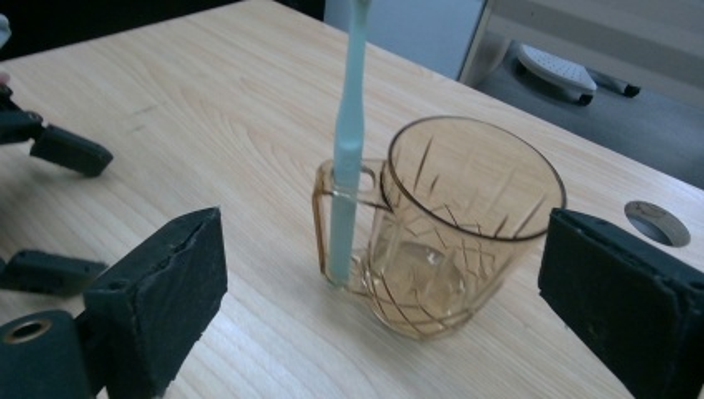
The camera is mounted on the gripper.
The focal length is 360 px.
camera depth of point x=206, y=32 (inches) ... 17.2
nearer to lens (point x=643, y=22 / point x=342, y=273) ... point x=342, y=273
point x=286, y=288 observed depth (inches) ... 8.5
